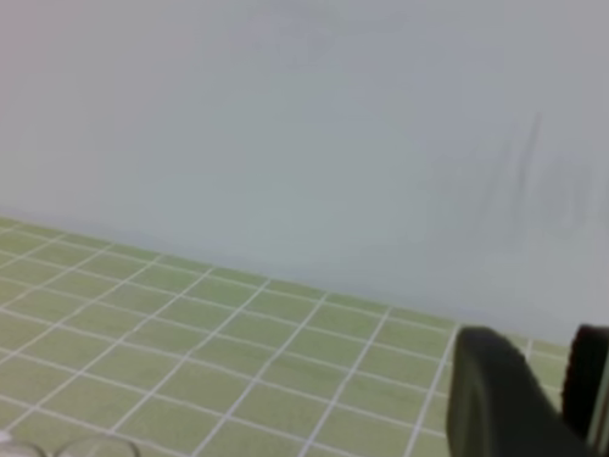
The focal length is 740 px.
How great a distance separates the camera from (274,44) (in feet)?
1.715

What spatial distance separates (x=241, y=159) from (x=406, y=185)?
0.416 ft

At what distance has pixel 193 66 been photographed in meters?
0.551

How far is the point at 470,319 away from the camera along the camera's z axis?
0.542m

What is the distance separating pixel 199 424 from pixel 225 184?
22.9 centimetres

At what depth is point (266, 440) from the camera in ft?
1.269

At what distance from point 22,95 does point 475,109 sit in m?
0.370

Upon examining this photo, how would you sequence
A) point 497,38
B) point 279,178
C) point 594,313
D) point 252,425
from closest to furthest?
point 252,425 < point 497,38 < point 594,313 < point 279,178

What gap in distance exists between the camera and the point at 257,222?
0.577 metres

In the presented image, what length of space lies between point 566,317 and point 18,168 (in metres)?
0.461

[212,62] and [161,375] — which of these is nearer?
[161,375]

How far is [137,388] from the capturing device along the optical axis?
0.421 m

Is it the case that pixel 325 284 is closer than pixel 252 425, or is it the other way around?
pixel 252 425

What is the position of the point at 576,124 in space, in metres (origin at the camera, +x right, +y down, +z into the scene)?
(0.169, -0.064, 0.476)

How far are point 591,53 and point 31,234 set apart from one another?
450 millimetres

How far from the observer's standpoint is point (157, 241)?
2.020 feet

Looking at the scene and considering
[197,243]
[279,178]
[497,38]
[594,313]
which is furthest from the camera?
[197,243]

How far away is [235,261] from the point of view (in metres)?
0.595

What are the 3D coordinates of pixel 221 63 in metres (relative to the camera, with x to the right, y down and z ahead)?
(-0.061, -0.121, 0.542)

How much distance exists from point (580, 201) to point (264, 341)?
0.223 meters

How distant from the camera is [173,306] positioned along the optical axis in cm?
52.2

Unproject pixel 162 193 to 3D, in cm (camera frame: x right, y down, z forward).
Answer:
(-11.6, -2.9, 59.8)

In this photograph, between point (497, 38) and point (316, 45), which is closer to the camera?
point (497, 38)
